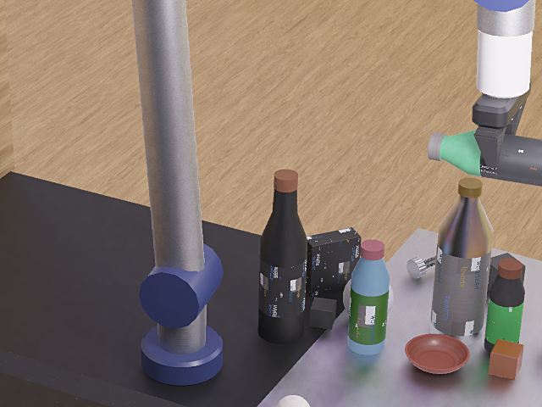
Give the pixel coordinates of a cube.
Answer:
(506, 359)

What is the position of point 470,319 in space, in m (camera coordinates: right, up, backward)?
(0.256, -0.148, -1.965)

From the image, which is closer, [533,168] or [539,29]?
[533,168]

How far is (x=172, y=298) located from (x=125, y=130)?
2.825 m

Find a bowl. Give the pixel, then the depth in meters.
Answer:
(437, 353), 1.959 meters

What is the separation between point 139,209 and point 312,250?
35.1cm

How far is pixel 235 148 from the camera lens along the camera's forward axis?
14.864ft

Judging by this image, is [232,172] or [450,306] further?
[232,172]

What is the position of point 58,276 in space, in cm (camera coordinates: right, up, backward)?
(-29.2, -10.1, -210.8)

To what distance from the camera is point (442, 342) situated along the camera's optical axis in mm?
1968

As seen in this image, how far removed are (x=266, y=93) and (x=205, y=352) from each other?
3031mm

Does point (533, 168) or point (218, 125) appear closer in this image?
point (533, 168)

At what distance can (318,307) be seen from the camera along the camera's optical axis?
6.561 feet

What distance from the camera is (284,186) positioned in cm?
188.3

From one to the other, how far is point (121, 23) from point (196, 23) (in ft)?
0.855

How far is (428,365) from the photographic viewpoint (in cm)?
193.4

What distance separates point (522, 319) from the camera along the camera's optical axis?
6.699 feet

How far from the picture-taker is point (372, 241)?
1918 mm

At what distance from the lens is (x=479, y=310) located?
1.968 m
